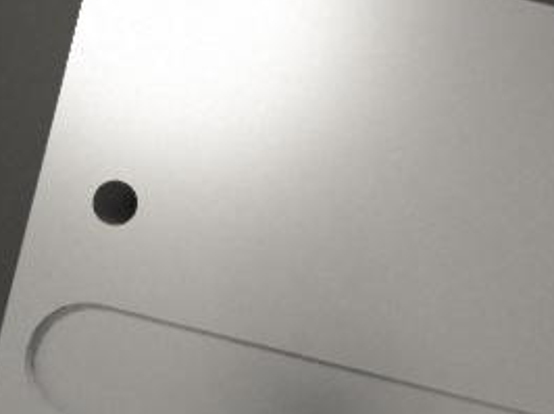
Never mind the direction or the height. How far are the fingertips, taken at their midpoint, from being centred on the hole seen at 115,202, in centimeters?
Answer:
7
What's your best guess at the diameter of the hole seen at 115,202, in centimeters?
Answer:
1
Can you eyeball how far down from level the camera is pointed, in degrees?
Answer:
87
